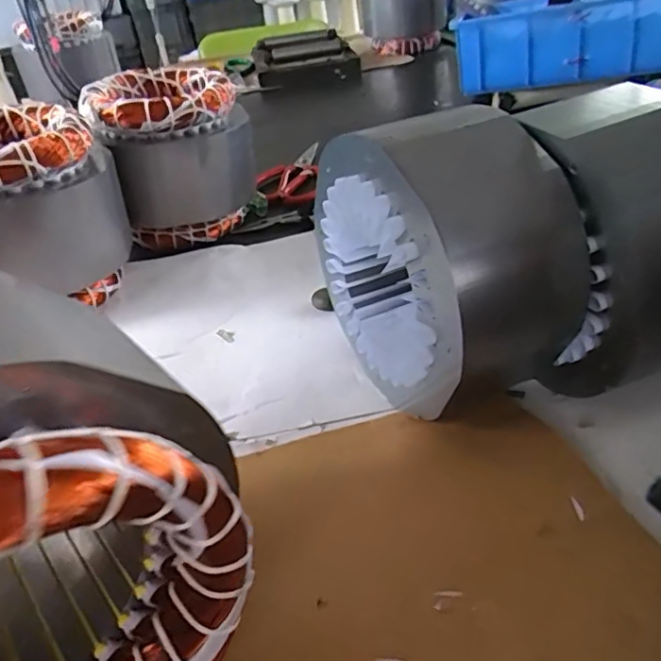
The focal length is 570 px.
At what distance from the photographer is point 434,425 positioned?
312 mm

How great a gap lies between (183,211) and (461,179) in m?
0.314

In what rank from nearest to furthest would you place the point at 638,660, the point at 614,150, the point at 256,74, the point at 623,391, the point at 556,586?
the point at 638,660, the point at 556,586, the point at 614,150, the point at 623,391, the point at 256,74

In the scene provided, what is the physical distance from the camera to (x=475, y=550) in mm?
247

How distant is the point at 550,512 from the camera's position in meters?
0.259

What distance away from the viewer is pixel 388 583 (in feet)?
0.782

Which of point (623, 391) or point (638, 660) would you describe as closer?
point (638, 660)

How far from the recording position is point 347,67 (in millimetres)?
970

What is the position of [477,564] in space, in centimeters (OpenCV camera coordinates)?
(6.2, 9.9, 24.2)

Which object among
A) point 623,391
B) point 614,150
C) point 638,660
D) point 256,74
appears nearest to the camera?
point 638,660

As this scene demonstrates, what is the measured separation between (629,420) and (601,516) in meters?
0.071

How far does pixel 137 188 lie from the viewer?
1.599ft

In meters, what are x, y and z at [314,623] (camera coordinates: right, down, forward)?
(-0.006, 0.117, 0.229)

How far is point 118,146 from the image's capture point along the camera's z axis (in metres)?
0.473

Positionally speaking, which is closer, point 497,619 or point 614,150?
point 497,619

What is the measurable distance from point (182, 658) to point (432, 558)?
11.1 centimetres

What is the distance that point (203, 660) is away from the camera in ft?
0.591

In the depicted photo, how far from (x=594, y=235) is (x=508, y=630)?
173mm

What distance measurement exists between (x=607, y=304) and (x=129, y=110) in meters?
0.387

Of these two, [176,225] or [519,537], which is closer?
[519,537]

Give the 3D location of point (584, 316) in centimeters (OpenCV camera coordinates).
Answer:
(12.3, -0.7, 27.6)

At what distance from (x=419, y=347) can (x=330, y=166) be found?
0.111 meters

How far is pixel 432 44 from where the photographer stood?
103.1 cm
